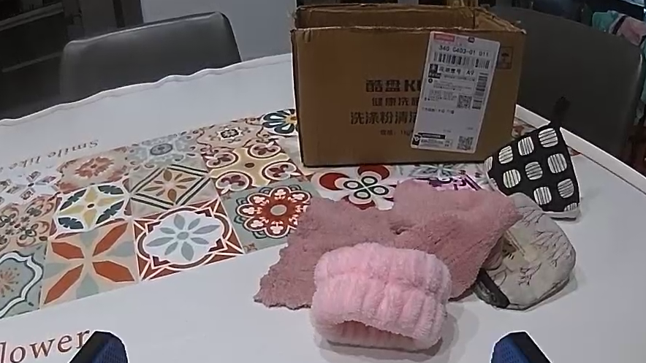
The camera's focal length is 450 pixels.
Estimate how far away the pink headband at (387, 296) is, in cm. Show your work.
True size ~ 8.0 cm
Opposite edges: (314, 289), (447, 303)
Size in pixels = sqrt((447 - 314)**2 + (303 - 289)**2) = 134 px
Depth = focal length * true size / size in pixels = 450 * 8.0 / 134 = 26.9 cm
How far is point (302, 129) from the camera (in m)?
0.449
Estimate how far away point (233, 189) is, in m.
0.448
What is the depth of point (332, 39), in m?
0.394
